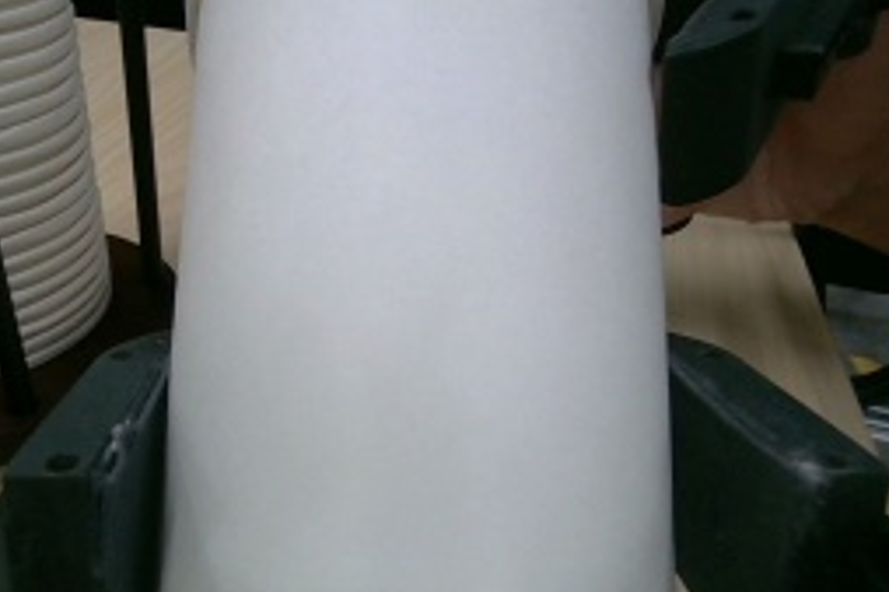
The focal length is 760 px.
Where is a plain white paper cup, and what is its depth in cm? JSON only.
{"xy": [421, 450], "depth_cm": 6.1}
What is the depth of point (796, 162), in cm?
20.7
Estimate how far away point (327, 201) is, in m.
0.067
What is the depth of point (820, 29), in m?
0.102
